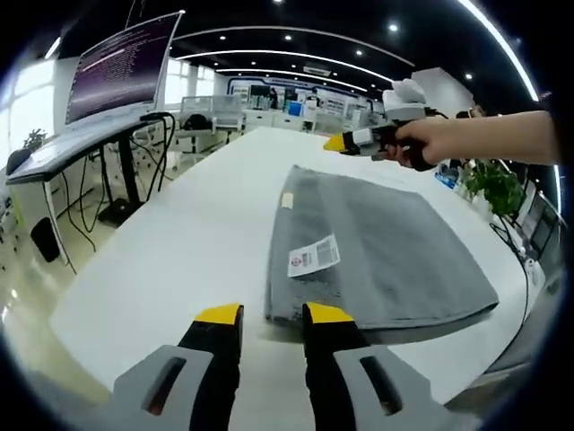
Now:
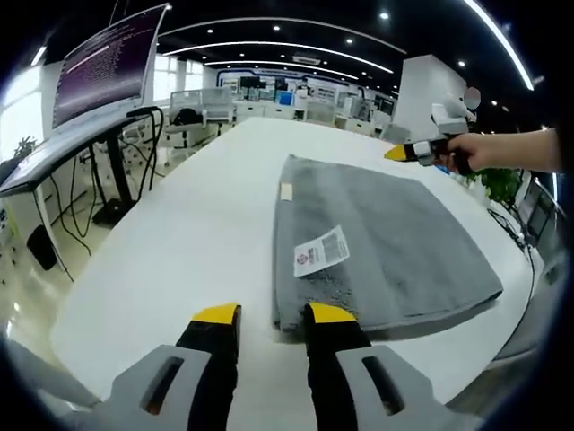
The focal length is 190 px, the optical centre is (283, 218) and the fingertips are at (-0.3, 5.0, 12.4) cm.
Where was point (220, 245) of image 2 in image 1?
[221, 247]
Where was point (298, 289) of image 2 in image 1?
[292, 289]
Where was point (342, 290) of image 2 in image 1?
[331, 292]
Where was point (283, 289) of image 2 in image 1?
[278, 289]
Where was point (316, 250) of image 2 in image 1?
[309, 255]
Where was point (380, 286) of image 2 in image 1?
[370, 291]
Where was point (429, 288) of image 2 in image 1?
[419, 295]
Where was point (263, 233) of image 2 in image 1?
[262, 237]
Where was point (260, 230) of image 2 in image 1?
[260, 234]
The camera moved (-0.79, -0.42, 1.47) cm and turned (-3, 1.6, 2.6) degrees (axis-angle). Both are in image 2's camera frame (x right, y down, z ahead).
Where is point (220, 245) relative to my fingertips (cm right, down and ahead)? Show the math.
In image 1: (221, 247)
Lens distortion: small
Corrected for the turn = (221, 247) rotated by (3, -1.6, -2.6) degrees = (217, 240)
Shift in y = 240 - 245 = -5 px, too small to triangulate
Depth by eye: about 17.1 cm
Right of the camera: about -5.9 cm
Down from the camera: about 2.6 cm
From the fingertips = (right, down, depth) - fingertips = (-5.9, 2.6, 17.1) - (-0.3, 5.0, 12.4) = (-5.6, -2.4, 4.7) cm
Would closing now pinch that exact spot? no
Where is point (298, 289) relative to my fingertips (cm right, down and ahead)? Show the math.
In image 1: (292, 289)
Lens distortion: small
Corrected for the turn = (292, 289) rotated by (3, -1.6, -2.6) degrees = (290, 277)
Shift in y = 277 - 289 = -12 px
Pixels from centre = 277 - 218 = 59 px
Depth = (focal length * move down - pixels from centre * move ahead) / shift = (190 * (-0.42) - 59 * 1.47) / (-12) = (-79.8 - 86.73) / (-12) = -166.53 / (-12) = 13.9 cm
Right of the camera: about 1.2 cm
Down from the camera: about 5.4 cm
From the fingertips = (right, down, depth) - fingertips = (1.2, 5.4, 13.9) - (-0.3, 5.0, 12.4) = (1.5, 0.4, 1.5) cm
Would closing now pinch that exact spot? maybe
